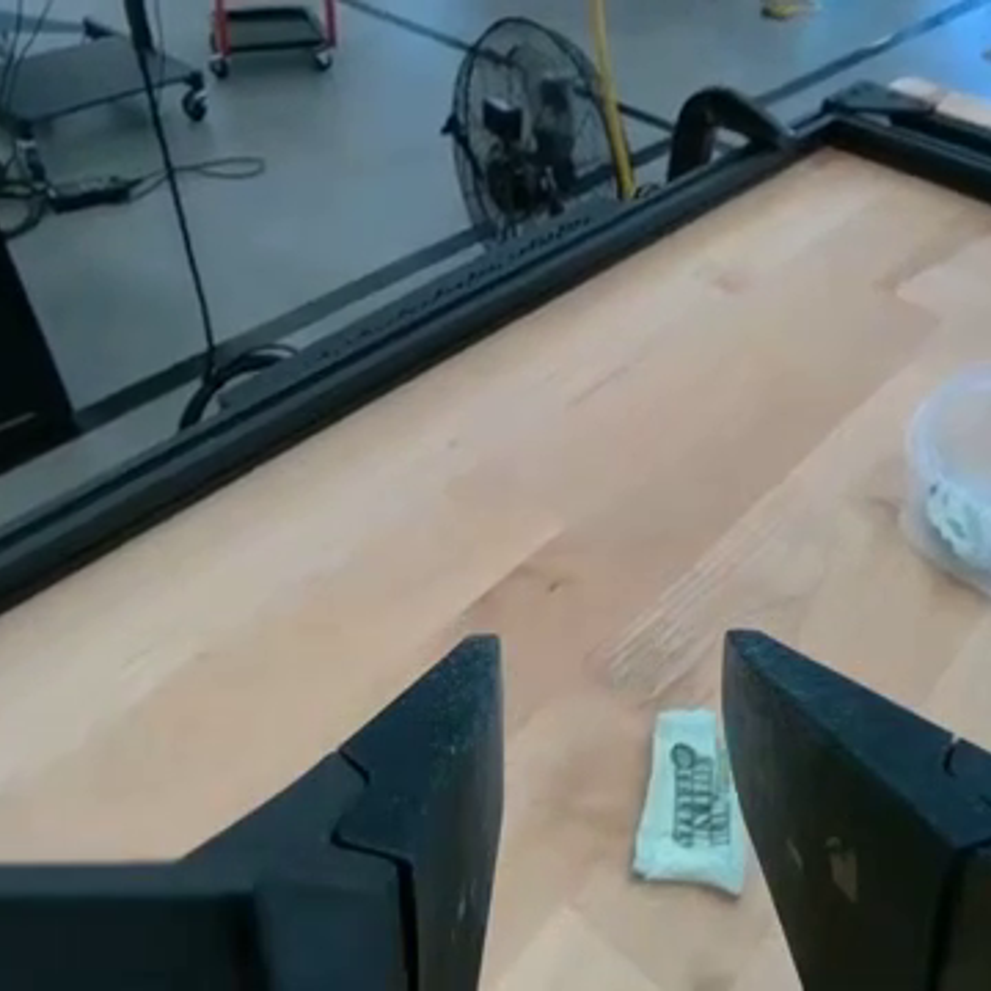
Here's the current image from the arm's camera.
In the wrist cam view, is the packet up or down from where the gripper points, and by how much? Use cm. Answer in JSON. Use signs: + is up.
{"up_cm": -12.2}
Measure the sideways offset of the packet from the jaws. Use cm. Answer in JSON. Count right as positive.
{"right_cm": 3.9}
Estimate how far from the lens the packet is. Use cm. Answer in JSON.
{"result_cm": 27.3}
